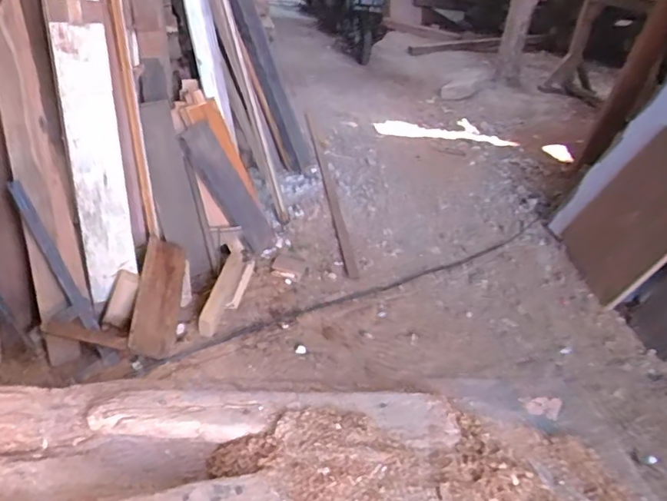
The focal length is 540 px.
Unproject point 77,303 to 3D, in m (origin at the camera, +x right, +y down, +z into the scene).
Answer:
(-0.624, 0.130, 1.304)

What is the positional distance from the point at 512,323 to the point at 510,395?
136.6 centimetres

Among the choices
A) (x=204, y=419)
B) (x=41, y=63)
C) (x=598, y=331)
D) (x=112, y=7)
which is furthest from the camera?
(x=598, y=331)

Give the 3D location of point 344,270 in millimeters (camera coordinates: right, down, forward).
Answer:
(38, 66, 1815)

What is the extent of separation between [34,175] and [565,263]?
1752 millimetres

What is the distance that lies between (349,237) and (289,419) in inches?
64.55

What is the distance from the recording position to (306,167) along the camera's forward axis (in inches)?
101.92

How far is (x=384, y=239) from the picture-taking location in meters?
2.048

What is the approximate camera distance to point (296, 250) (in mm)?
1921

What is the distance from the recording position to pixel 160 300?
1.446 metres

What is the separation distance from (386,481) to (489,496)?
70 mm

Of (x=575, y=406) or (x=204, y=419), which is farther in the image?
(x=575, y=406)

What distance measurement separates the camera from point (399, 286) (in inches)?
69.19

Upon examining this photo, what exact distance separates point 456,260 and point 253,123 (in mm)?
1017

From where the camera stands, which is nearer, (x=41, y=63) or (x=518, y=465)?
(x=518, y=465)

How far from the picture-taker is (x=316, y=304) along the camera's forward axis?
165.0 cm

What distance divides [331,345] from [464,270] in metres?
0.657

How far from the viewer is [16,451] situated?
0.370 metres

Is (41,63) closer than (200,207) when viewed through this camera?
Yes

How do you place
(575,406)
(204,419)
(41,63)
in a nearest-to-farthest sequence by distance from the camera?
(204,419), (575,406), (41,63)

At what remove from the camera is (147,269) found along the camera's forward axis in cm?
147.8

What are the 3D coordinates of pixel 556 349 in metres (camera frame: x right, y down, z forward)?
(0.674, 0.298, 1.616)

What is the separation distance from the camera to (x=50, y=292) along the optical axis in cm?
129.5
